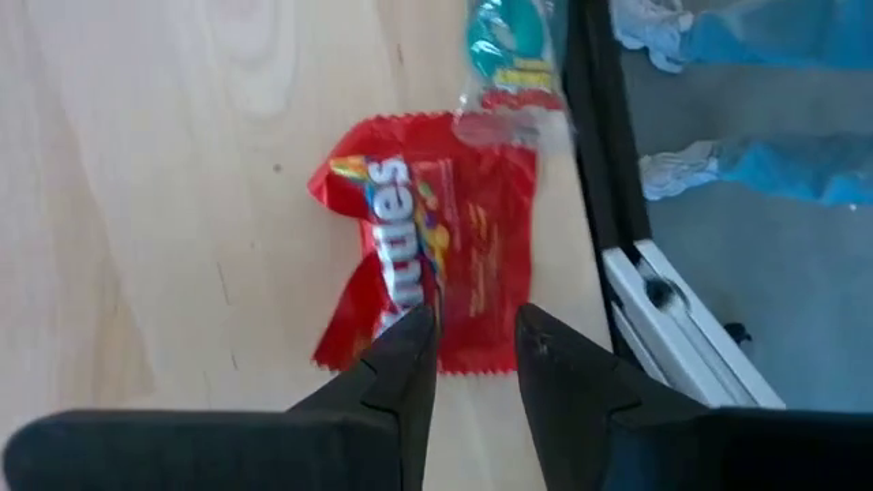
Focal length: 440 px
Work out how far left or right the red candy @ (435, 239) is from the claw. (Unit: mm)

11 millimeters left

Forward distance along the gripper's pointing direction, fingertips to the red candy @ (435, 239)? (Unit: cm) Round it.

2 centimeters

